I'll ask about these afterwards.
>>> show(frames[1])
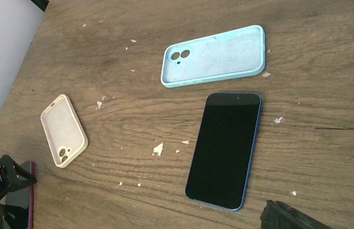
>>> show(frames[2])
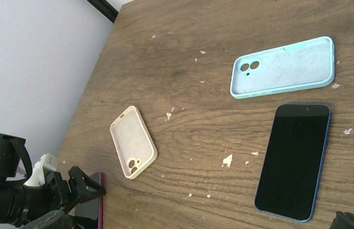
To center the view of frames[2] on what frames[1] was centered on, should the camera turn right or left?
right
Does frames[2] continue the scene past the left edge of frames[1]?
yes
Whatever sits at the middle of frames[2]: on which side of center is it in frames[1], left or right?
left
